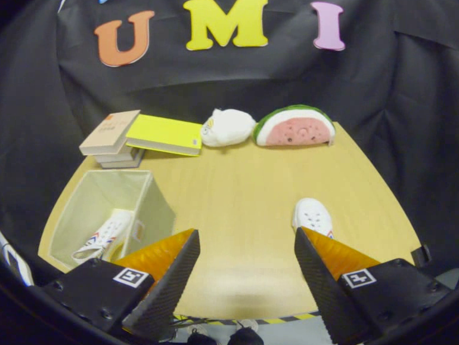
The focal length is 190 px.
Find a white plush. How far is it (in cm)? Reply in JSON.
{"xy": [227, 128], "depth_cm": 63.1}
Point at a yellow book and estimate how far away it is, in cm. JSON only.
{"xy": [164, 135], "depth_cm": 60.3}
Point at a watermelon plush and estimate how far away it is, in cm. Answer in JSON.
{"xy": [295, 128], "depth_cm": 62.8}
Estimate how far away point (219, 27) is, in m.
0.64
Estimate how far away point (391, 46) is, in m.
0.67
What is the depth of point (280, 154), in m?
0.66
